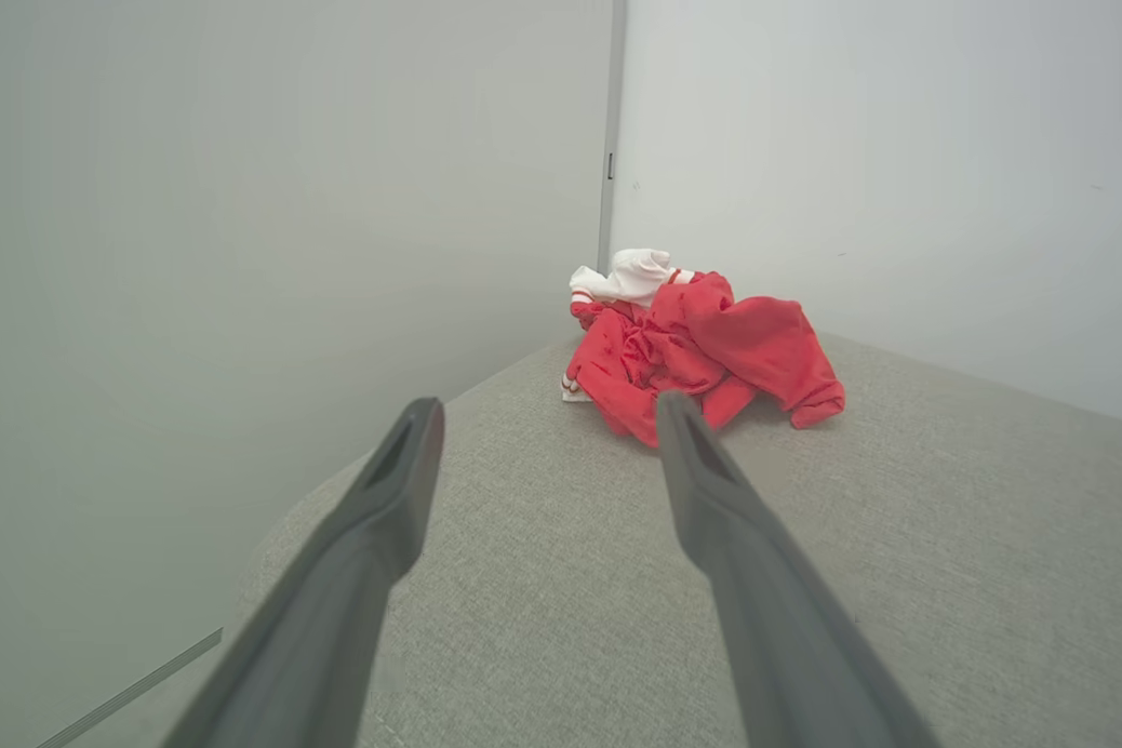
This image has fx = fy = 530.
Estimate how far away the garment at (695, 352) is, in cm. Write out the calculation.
Real span: about 17.0 cm
Edge pixels: (582, 341), (831, 366)
Span in pixels = sqrt((831 - 582)^2 + (366 - 341)^2) = 250 px
Distance = focal length * real span / span in pixels = 530 * 17.0 / 250 = 36.0 cm
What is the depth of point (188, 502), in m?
0.46
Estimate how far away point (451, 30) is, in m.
0.52
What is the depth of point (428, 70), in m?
0.51
